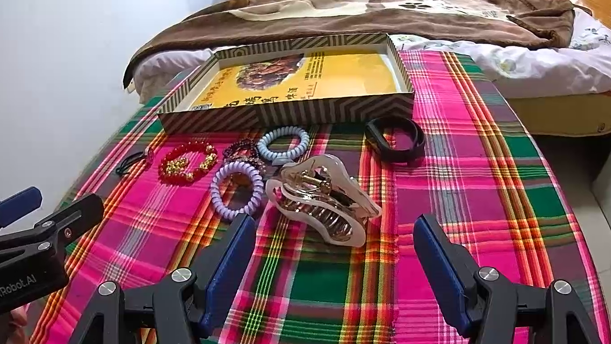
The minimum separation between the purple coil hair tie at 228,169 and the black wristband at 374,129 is 10.6 cm.
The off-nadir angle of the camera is 46 deg.
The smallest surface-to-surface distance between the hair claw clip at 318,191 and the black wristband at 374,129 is 6.1 cm.
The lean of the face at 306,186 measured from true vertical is 76 deg.
